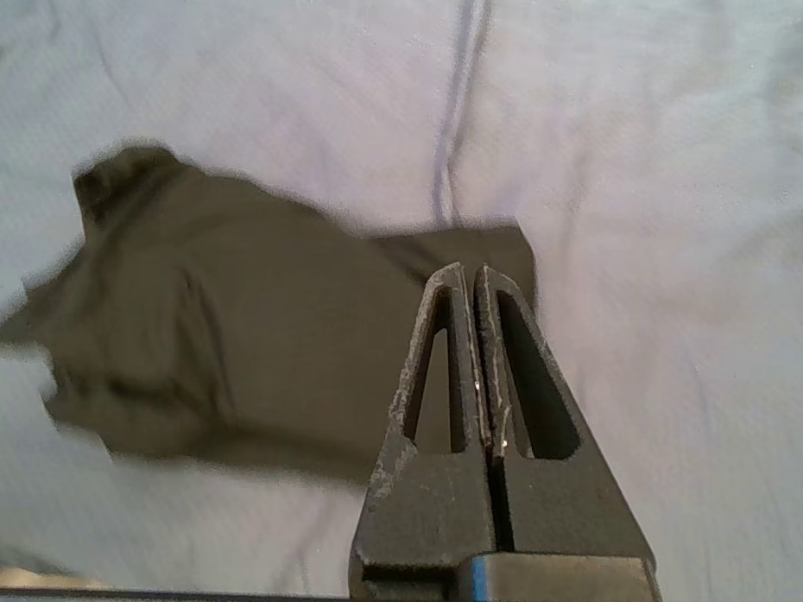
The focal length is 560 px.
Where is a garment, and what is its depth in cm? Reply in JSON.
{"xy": [221, 320], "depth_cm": 36.5}
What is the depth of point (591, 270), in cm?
41.0
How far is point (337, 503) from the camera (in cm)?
35.6
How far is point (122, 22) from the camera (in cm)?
57.4
